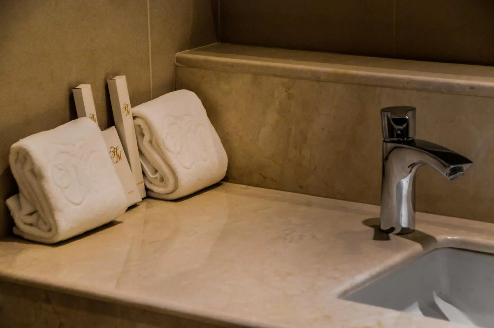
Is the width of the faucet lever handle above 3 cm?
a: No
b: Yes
b
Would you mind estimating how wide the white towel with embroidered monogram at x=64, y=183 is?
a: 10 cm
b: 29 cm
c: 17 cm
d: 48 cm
c
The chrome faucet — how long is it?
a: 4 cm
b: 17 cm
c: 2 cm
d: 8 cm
b
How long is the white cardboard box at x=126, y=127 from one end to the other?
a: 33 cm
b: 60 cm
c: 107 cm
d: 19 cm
d
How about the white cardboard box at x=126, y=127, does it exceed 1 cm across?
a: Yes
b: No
a
